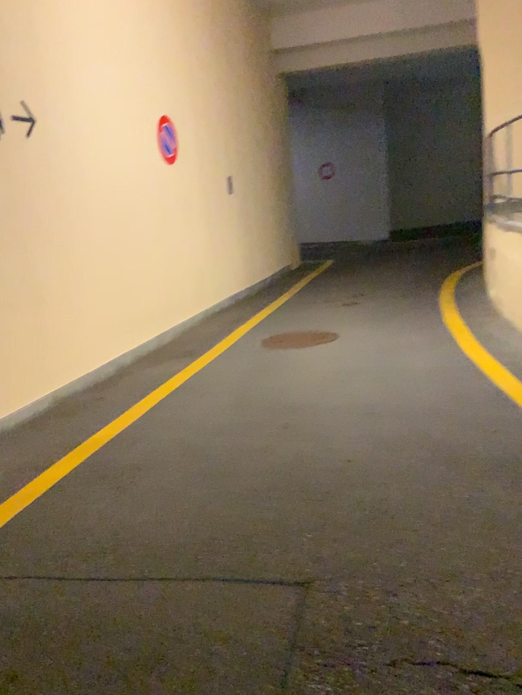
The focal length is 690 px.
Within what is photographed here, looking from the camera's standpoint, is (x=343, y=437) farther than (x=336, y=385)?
No

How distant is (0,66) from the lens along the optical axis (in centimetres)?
466

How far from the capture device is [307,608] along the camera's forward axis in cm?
235

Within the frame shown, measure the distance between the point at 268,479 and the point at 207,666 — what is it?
1.36m

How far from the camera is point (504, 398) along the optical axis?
163 inches

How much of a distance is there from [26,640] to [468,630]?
1.48 meters

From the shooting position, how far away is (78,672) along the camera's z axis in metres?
2.17

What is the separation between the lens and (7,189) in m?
4.61

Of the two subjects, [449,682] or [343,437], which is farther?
[343,437]

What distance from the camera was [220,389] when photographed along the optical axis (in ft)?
16.3

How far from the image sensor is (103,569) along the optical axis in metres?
2.73

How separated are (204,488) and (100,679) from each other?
132 cm

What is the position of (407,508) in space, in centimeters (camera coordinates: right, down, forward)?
(64, 70, 296)

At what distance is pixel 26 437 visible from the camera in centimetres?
438

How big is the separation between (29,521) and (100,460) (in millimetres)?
722

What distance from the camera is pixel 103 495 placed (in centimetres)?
342

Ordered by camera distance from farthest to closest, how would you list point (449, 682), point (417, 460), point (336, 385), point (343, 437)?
point (336, 385), point (343, 437), point (417, 460), point (449, 682)

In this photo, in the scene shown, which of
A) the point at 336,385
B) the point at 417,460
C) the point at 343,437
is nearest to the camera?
the point at 417,460

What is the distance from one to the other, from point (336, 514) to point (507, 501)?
2.42 feet

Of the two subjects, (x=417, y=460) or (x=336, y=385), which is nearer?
(x=417, y=460)

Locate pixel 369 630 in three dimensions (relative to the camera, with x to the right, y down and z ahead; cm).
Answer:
(35, 92, 220)

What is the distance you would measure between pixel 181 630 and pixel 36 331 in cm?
299

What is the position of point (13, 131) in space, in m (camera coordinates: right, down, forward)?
(-1.65, -1.44, 4.62)
